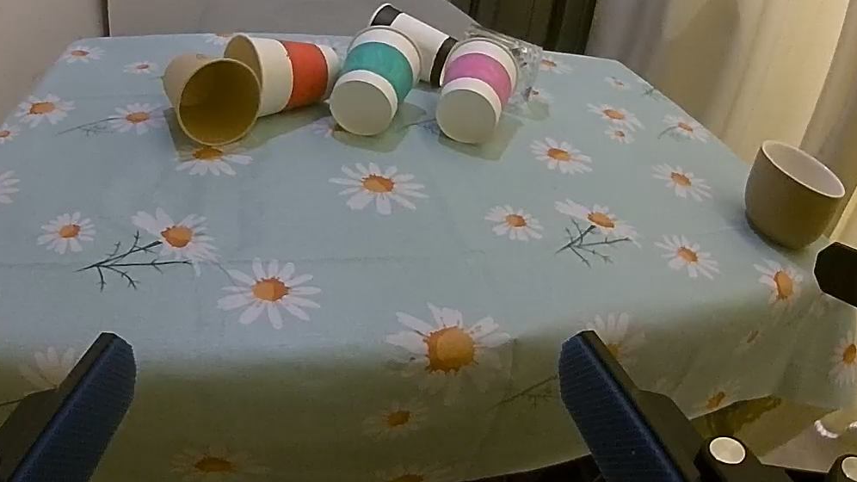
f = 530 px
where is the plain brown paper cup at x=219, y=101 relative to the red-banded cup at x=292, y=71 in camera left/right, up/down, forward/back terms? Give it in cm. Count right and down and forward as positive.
(-5.9, +2.7, -1.3)
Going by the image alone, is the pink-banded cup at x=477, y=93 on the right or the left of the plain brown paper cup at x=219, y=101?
right
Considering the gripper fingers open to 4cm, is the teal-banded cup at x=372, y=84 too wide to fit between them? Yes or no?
yes
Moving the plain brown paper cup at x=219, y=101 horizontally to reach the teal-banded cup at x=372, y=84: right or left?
right
